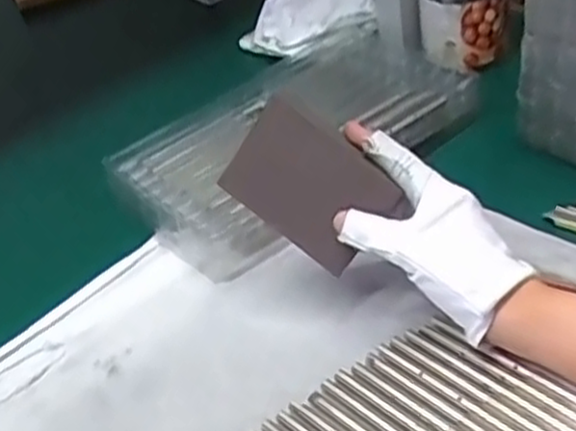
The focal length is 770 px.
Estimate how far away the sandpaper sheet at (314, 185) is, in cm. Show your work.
Edges: (264, 106), (408, 217)
Real size ≈ 11.0 cm
Size in the image = √((408 - 264)² + (217 - 106)²) = 182 px
Distance = focal length · real size / size in the image = 770 · 11.0 / 182 = 46.5 cm
